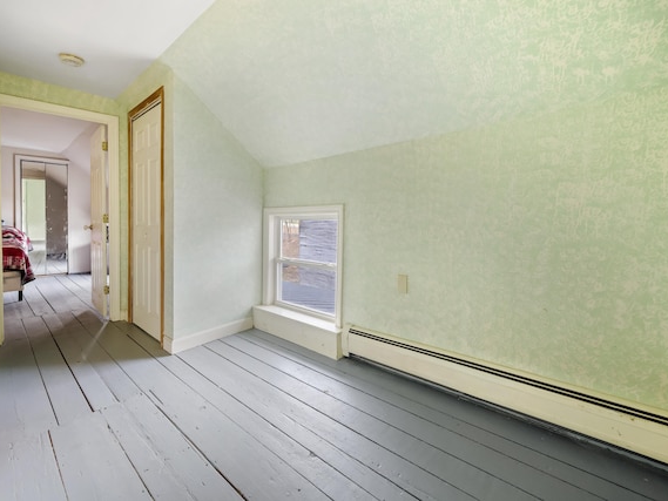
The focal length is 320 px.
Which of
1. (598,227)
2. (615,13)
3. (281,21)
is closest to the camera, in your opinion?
(615,13)

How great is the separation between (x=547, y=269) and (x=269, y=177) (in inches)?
94.9

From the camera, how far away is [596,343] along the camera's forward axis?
1526 mm

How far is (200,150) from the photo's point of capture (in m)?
2.62

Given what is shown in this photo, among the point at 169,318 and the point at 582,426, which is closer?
the point at 582,426

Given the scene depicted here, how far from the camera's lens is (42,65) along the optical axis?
254 centimetres

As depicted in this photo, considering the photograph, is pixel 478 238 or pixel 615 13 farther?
pixel 478 238

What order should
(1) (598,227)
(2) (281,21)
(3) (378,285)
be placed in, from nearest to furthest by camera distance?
(1) (598,227) → (2) (281,21) → (3) (378,285)

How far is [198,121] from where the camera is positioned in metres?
2.61

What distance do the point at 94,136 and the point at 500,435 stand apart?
448 centimetres

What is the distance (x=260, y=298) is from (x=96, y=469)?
6.33 feet

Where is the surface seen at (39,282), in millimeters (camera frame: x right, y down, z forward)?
(-4871, 522, 5252)

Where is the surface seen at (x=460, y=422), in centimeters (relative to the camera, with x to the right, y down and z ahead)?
(67, 91, 168)

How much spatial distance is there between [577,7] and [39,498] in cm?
282

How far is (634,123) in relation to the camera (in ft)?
4.59

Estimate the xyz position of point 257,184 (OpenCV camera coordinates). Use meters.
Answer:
(-0.75, -0.64, 3.10)

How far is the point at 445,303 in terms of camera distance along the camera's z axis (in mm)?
2001

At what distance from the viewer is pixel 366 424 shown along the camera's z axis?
1669 mm

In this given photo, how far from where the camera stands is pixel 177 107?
247 centimetres

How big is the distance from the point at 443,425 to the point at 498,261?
94 cm

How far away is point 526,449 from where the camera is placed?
4.86ft

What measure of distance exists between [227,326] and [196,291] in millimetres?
461
